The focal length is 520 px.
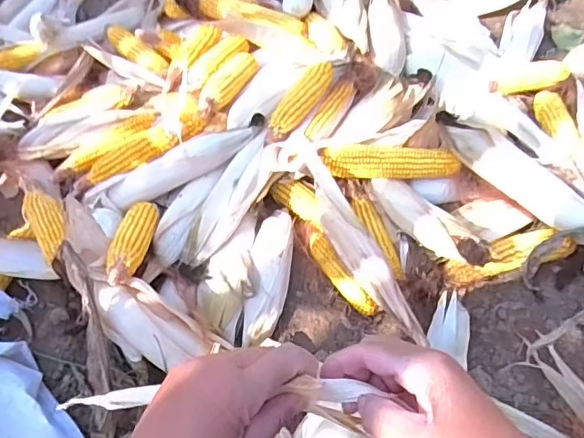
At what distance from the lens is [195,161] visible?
75.4 cm

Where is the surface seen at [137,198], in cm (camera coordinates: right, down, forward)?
(-22.2, -2.9, 74.9)

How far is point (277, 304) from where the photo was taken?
716 mm

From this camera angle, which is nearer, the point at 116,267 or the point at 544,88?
the point at 116,267

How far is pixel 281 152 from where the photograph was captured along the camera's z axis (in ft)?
2.48

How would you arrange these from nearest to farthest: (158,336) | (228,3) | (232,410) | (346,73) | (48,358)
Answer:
(232,410) < (158,336) < (48,358) < (346,73) < (228,3)

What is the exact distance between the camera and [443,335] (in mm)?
682

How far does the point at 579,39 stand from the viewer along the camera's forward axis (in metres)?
1.03

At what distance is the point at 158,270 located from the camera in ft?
2.33

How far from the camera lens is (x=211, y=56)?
90.6cm

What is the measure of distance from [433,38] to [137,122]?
1.779 feet

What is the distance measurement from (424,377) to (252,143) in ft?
1.72

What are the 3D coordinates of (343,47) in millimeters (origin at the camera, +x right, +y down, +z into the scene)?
(91, -301, 918)

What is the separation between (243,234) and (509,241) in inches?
14.71

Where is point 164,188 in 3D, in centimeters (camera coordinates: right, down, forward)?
(-18.4, -4.4, 75.5)

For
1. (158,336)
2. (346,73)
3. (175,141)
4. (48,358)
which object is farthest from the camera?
(346,73)

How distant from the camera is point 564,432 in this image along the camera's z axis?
596 millimetres

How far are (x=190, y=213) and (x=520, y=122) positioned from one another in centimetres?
54.7

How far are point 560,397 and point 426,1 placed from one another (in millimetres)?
813

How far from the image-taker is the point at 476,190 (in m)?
0.76

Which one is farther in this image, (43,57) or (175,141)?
(43,57)

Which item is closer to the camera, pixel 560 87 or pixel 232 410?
pixel 232 410

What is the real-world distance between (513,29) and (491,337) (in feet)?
2.02
